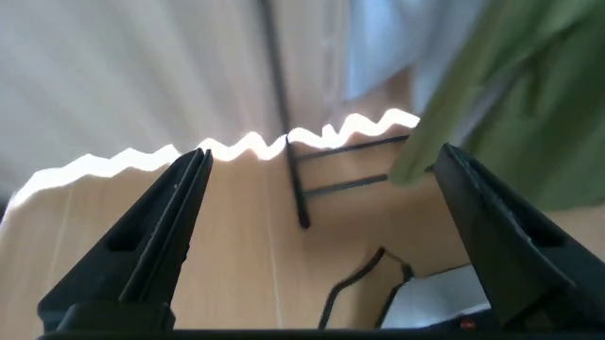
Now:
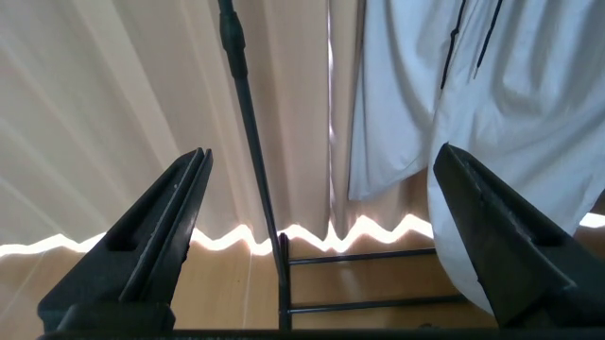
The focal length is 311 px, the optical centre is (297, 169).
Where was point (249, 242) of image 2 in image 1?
[258, 148]
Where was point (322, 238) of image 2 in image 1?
[321, 135]
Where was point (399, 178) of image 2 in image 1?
[385, 76]
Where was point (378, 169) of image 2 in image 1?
[369, 68]
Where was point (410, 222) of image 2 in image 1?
[394, 115]
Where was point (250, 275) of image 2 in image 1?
[264, 172]
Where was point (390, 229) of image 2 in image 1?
[377, 121]
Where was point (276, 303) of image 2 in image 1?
[291, 192]
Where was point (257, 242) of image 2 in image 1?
[267, 144]
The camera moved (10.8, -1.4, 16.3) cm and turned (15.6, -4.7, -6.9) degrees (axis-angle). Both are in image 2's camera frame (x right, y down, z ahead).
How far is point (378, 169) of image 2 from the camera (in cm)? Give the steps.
In image 1: (369, 68)
Lens distortion: small
Without the rotation = (369, 68) rotated by (-15.6, 4.7, 6.9) degrees = (399, 165)
Disparity in x = 399 - 378 = 21 px
Pixels from centre = 399 - 297 = 102 px
Depth = (focal length * move right - pixels from centre * move ahead) / disparity = (311 * 10.8 - 102 * 16.3) / 21 = (3358.8 - 1662.6) / 21 = 1696.2 / 21 = 80.8 cm
